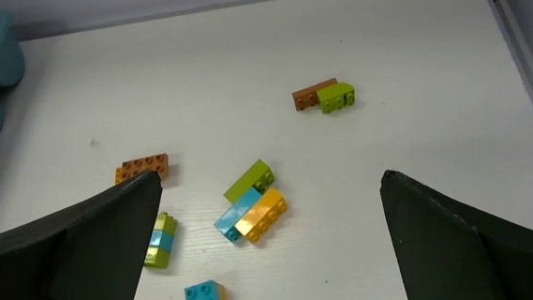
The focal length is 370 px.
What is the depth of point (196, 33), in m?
0.64
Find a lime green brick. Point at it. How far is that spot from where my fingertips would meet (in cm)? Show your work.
Where the fingertips would meet: at (268, 178), depth ≈ 14.9 cm
Lime green brick: at (258, 177), depth ≈ 44.6 cm
Forward = object depth - fingertip depth = 44.6 - 14.9 = 29.7 cm
Right of the fingertips ≈ -1.3 cm
Down from the fingertips ≈ 4.0 cm
Total distance = √(forward² + right² + down²) = √(29.7² + (-1.3)² + 4.0²) = 30.0 cm
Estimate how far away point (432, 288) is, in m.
0.10
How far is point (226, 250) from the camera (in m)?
0.44
